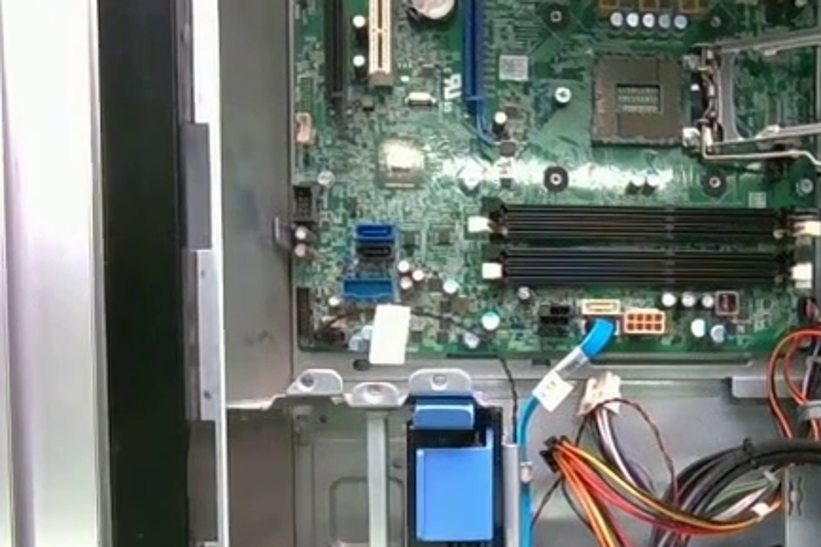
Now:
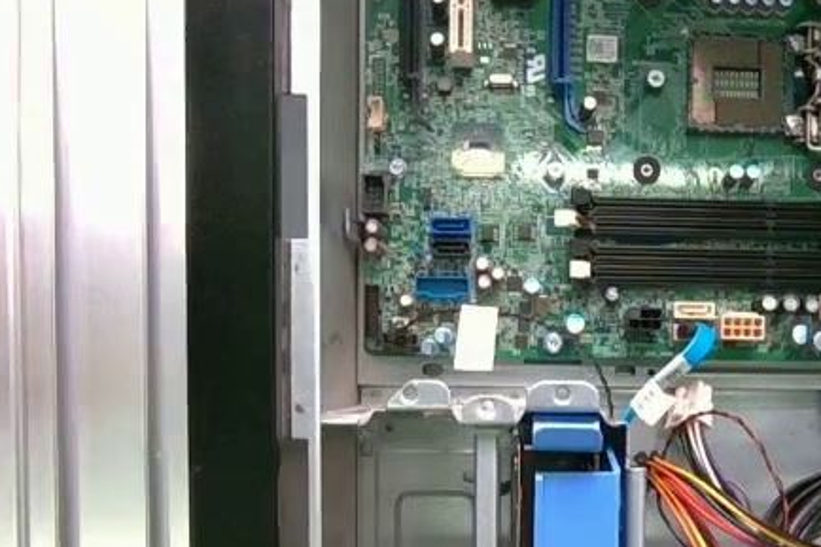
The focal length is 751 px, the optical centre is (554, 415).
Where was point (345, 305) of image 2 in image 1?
[276, 306]
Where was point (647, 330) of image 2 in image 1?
[558, 326]
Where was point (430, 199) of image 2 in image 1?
[356, 208]
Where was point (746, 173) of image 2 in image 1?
[647, 181]
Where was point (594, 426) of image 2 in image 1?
[468, 408]
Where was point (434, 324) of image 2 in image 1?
[361, 322]
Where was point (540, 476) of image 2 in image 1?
[421, 451]
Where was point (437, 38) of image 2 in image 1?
[359, 60]
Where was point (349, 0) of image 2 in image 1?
[276, 26]
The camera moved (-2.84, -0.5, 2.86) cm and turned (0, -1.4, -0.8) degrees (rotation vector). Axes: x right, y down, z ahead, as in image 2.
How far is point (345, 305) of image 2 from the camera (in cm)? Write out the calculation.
In image 1: (276, 306)
Lens distortion: small
With the camera's turn undone = (276, 306) rotated by (0, 1.4, 0.8) degrees = (298, 303)
Parallax in x = 298 - 345 = -47 px
Pixels from centre = 298 - 554 = -256 px
Depth = (focal length × move right - pixels from centre × move ahead) / parallax = (751 × (-2.84) - (-256) × 2.86) / (-47) = (-2132.84 - (-732.16)) / (-47) = -1400.68 / (-47) = 29.8 cm
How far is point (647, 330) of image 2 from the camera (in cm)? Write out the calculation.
In image 1: (558, 326)
Lens distortion: small
With the camera's turn undone = (558, 326) rotated by (0, 1.4, 0.8) degrees = (578, 326)
Parallax in x = 578 - 647 = -69 px
Pixels from centre = 578 - 554 = 24 px
Depth = (focal length × move right - pixels from centre × move ahead) / parallax = (751 × (-2.84) - 24 × 2.86) / (-69) = (-2132.84 - 68.64) / (-69) = -2201.48 / (-69) = 31.9 cm
